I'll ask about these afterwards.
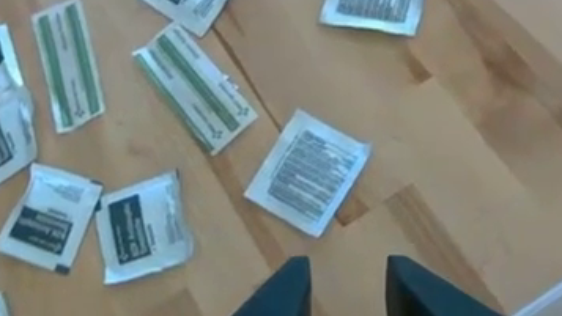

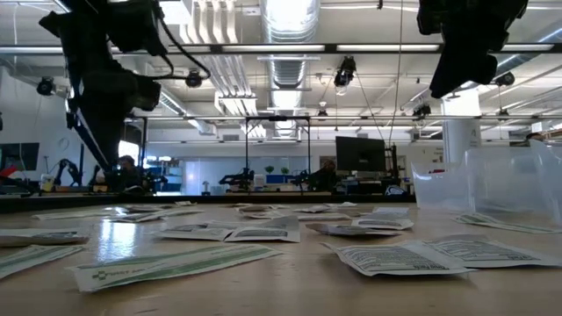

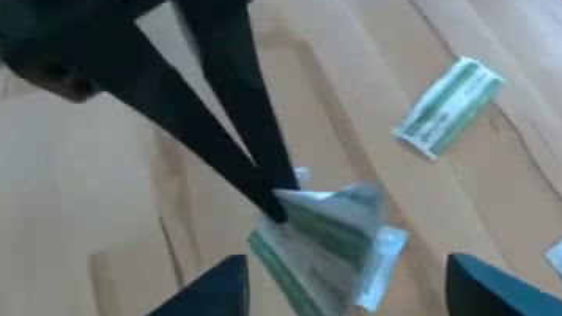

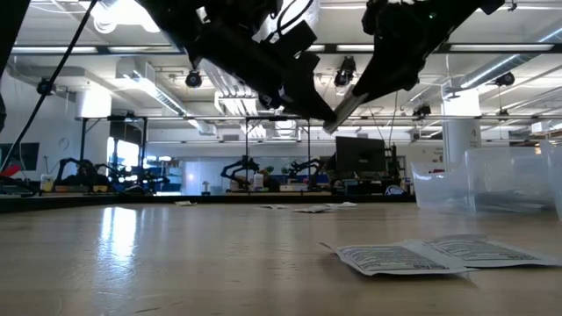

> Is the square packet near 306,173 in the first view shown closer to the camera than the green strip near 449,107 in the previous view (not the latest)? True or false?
True.
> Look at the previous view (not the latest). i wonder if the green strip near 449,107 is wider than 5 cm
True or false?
False.
